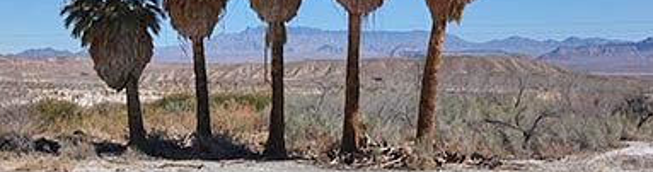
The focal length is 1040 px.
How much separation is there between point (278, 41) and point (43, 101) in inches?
530

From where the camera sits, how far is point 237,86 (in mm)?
61206

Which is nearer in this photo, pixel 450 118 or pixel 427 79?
pixel 427 79

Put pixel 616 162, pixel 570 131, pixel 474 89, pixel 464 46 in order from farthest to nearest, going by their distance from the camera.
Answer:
pixel 464 46 > pixel 474 89 > pixel 570 131 > pixel 616 162

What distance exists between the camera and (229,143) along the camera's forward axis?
2748 cm

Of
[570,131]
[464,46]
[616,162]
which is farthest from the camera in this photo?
[464,46]

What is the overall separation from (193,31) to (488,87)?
2076 centimetres

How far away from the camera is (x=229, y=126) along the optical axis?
31.8m

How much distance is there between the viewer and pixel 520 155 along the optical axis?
26573 millimetres

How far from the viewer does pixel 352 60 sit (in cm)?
2453

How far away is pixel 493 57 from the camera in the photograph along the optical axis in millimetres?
59151

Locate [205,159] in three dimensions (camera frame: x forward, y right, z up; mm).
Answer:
(25260, -2938, -1770)

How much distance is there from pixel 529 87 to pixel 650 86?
611 centimetres

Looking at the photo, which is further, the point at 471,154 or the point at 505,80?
the point at 505,80

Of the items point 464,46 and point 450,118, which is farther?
point 464,46

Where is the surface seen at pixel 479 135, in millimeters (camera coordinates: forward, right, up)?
(28011, 4078, -1306)

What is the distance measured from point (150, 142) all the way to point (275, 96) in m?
3.97

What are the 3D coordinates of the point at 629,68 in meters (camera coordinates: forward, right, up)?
(34.21, 9.84, 0.57)

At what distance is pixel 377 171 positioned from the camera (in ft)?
73.7

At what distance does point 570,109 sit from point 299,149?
1044cm

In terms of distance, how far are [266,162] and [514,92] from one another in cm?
1800

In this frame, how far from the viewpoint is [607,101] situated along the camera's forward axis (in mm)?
35654

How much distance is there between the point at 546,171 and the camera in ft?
74.2
